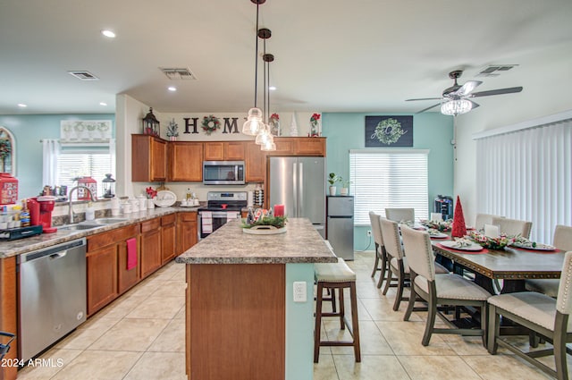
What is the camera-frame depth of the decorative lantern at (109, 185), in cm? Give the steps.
Opposite edges: (108, 173), (108, 198)
Actual size parallel to the image plane ≈ 41.9 cm
Size in pixels = 198 - 173 = 25 px
Focal length ≈ 260 px
Distance = focal length * actual size / size in pixels = 260 * 41.9 / 25 = 435.8 cm
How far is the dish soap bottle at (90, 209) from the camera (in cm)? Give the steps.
Opposite edges: (90, 201), (90, 220)
Actual size parallel to the image plane ≈ 23.9 cm
Size in pixels = 220 - 201 = 19 px
Distance = focal length * actual size / size in pixels = 260 * 23.9 / 19 = 327.1 cm
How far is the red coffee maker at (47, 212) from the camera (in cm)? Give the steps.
Opposite edges: (44, 195), (50, 233)
Actual size parallel to the image plane ≈ 34.5 cm
Size in pixels = sqrt((50 - 44)^2 + (233 - 195)^2) = 38 px
Distance = focal length * actual size / size in pixels = 260 * 34.5 / 38 = 236.1 cm
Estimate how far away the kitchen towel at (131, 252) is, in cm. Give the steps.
Opposite edges: (131, 238), (132, 269)
Actual size parallel to the image plane ≈ 38.7 cm
Size in pixels = sqrt((132 - 131)^2 + (269 - 238)^2) = 31 px
Distance = focal length * actual size / size in pixels = 260 * 38.7 / 31 = 324.6 cm
